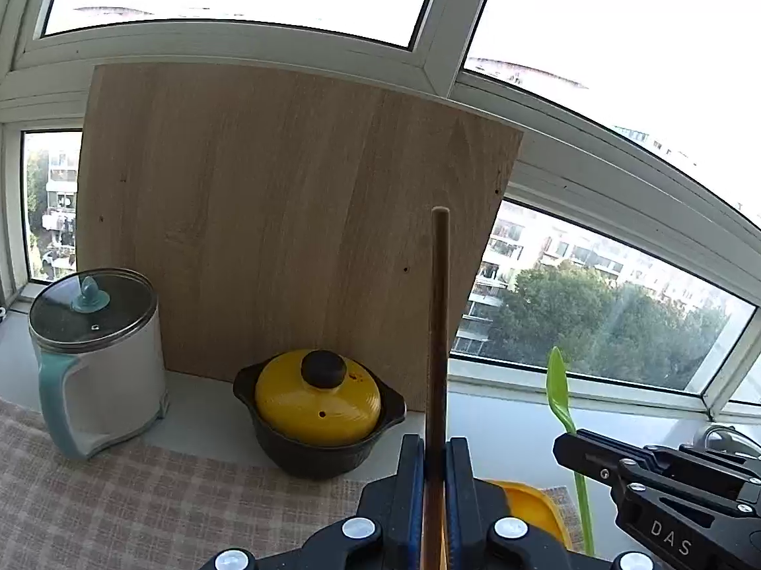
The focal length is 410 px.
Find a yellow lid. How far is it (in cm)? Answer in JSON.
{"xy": [317, 397], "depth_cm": 41.3}
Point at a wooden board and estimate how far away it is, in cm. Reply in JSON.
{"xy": [273, 201], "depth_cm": 42.0}
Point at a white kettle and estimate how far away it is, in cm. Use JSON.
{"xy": [93, 323], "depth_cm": 30.9}
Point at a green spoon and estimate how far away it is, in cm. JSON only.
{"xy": [555, 367], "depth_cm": 22.1}
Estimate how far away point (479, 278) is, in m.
0.635
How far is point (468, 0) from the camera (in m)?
0.351
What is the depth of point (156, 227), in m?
0.401
